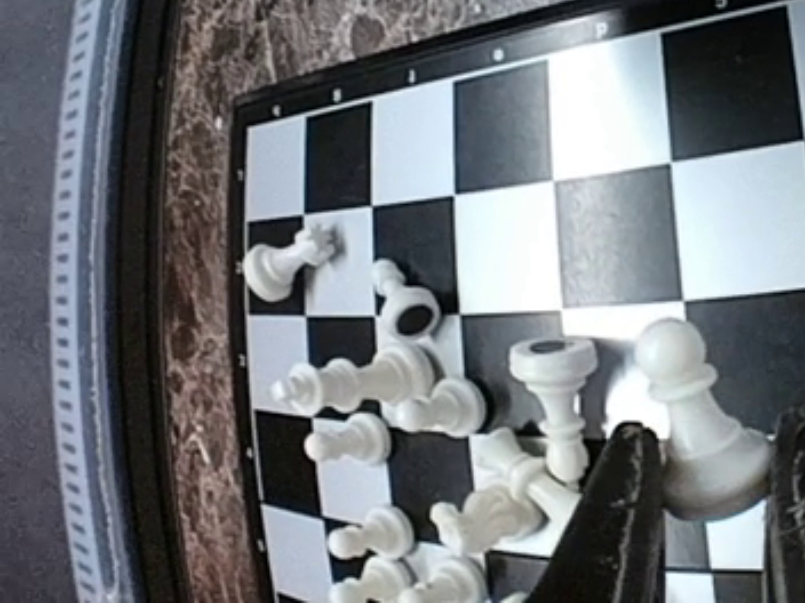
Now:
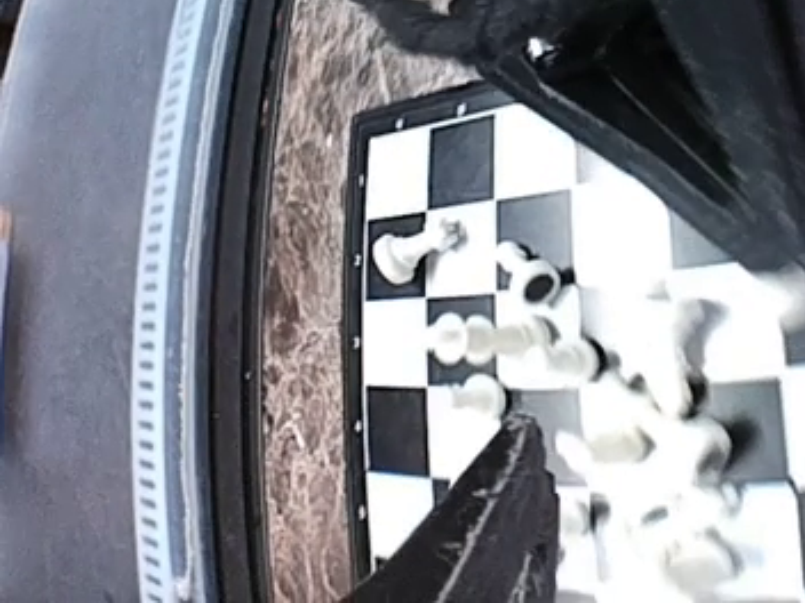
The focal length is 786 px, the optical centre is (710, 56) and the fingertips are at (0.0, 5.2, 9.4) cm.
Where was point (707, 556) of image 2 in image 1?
out of view
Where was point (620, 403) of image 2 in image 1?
[511, 464]
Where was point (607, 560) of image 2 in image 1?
out of view
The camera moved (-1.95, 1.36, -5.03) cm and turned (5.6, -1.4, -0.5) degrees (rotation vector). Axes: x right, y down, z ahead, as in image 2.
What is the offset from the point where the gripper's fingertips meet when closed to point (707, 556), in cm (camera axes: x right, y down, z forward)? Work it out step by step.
Same point in image 1: out of view, so can't triangulate
Estimated depth ≈ 18.3 cm
Right of the camera ≈ -0.1 cm
Down from the camera ≈ 13.5 cm
Offset = (right, down, depth) - fingertips = (-0.1, 13.5, 18.3) - (0.0, 5.2, 9.4) = (-0.1, 8.3, 8.9) cm
Between the fingers? no
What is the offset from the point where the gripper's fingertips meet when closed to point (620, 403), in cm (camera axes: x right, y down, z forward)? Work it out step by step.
Same point in image 1: (511, 464)
Lens distortion: too large to triangulate
Estimated depth ≈ 20.4 cm
Right of the camera ≈ -2.5 cm
Down from the camera ≈ 9.7 cm
Offset = (right, down, depth) - fingertips = (-2.5, 9.7, 20.4) - (0.0, 5.2, 9.4) = (-2.5, 4.5, 11.0) cm
Between the fingers? no
